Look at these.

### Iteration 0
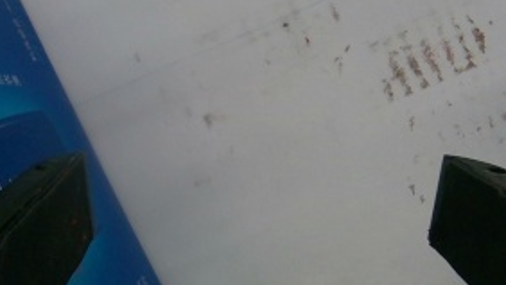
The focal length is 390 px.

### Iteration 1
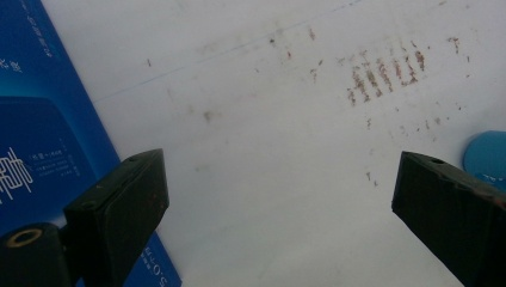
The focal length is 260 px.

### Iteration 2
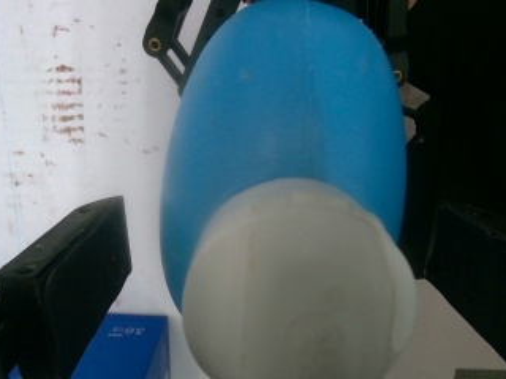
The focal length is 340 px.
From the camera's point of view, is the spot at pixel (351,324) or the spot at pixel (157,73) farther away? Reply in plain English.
The more distant is the spot at pixel (157,73).
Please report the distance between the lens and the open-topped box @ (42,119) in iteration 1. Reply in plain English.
Close to 5.3 inches.
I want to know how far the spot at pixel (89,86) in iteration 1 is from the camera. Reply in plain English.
7.6 inches or so.
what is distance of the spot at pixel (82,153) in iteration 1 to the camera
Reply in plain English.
The camera is 6.2 inches from the spot at pixel (82,153) in iteration 1.
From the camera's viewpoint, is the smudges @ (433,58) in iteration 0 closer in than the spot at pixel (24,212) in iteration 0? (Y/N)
N.
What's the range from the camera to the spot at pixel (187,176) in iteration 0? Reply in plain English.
It's roughly 10.1 inches from the lens.
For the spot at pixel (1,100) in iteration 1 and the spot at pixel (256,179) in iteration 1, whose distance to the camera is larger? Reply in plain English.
That's the spot at pixel (256,179) in iteration 1.
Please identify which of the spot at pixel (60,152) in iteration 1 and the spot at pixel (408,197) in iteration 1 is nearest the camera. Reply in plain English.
The spot at pixel (408,197) in iteration 1 is nearer the lens.
